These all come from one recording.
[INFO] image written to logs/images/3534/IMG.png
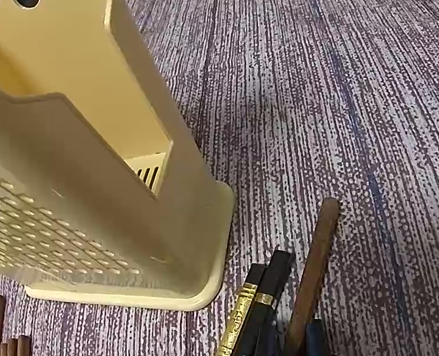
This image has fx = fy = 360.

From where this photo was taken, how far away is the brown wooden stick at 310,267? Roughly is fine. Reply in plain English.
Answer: I'd say 13 cm.
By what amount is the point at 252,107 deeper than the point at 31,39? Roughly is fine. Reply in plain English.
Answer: Depth difference is 9 cm.
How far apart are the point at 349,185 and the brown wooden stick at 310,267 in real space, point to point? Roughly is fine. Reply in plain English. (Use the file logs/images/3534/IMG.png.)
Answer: Looks like 4 cm.
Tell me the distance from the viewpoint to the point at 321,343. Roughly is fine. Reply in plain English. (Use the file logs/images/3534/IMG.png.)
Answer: The camera is 9 cm from the point at 321,343.
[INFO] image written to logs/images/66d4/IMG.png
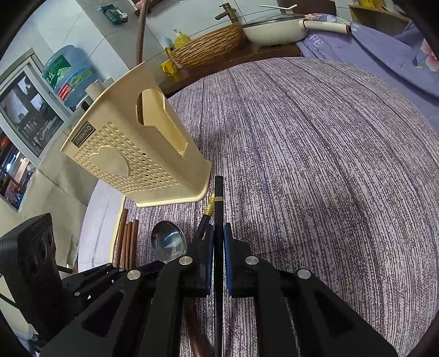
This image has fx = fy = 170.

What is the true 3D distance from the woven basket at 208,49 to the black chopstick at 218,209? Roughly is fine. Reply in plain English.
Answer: Around 70 cm.
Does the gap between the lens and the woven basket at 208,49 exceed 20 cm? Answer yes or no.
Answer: Yes.
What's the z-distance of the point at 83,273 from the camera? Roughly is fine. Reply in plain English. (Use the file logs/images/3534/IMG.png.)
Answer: Maybe 13 cm.
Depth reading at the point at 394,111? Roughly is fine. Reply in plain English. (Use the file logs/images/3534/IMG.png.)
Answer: I'd estimate 16 cm.
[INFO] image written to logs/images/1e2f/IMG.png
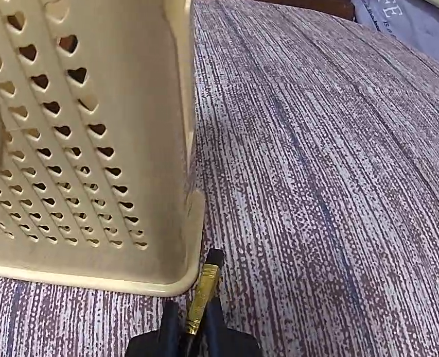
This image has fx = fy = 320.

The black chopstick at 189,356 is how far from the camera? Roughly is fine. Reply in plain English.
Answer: It's roughly 11 cm from the lens.
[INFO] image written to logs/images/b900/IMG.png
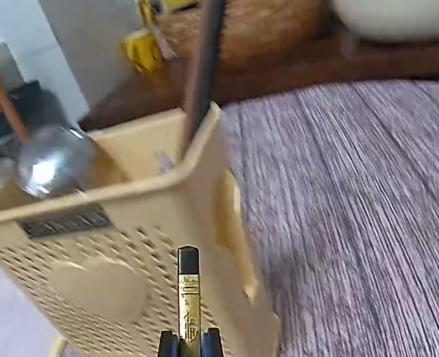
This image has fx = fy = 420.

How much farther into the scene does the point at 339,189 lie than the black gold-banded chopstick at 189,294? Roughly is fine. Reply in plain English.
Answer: Roughly 26 cm farther from the camera.
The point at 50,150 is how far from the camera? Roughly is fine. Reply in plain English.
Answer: Around 22 cm.
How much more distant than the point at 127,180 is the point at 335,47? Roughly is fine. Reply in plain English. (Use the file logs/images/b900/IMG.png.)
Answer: 53 cm.
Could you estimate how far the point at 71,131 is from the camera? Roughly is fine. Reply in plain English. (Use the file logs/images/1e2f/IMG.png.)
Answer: It's 7 cm away.
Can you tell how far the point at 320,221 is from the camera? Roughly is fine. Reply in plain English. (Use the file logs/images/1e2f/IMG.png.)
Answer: 16 cm.
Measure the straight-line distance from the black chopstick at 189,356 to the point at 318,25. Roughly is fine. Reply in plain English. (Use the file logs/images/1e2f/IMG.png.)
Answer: They're about 42 cm apart.
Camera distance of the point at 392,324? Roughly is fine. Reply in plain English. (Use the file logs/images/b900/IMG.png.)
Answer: It's roughly 24 cm from the lens.
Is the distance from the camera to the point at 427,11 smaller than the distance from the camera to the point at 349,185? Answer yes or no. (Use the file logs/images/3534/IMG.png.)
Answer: No.
